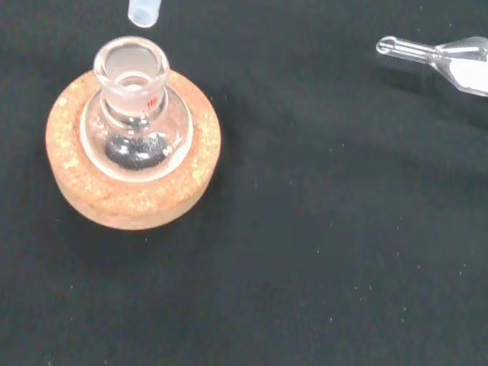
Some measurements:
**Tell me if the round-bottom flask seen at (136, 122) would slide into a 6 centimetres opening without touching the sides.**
Yep.

